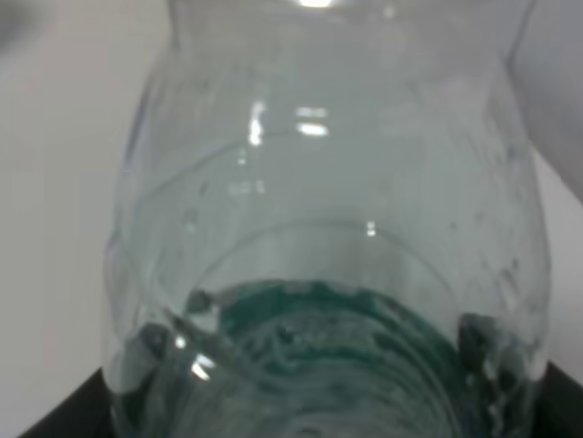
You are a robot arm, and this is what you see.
How far off is point (15, 301) from whoever took this picture?
1. 257 mm
2. 399 mm
1
Can you tell if point (58, 234) is more than 400 mm away from the camera?
1. No
2. Yes
1
Could you estimate how far point (535, 434) is from the camera?
1. 55 mm
2. 82 mm
2
Tell which is farther away: point (28, 177) or point (26, 280).
1. point (28, 177)
2. point (26, 280)
1
Does the camera see point (38, 356) from a shorter distance than point (80, 235)?
1. Yes
2. No
1
